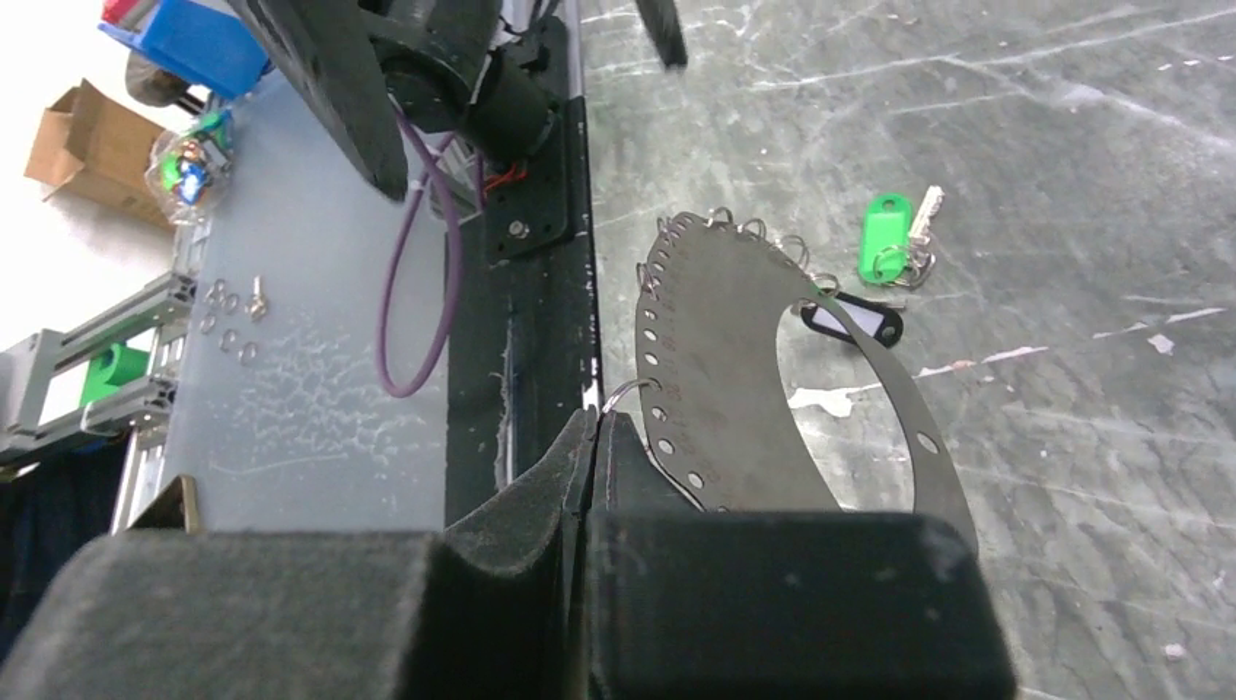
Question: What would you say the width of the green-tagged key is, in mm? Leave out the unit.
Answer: 22

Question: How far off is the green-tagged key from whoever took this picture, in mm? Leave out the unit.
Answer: 313

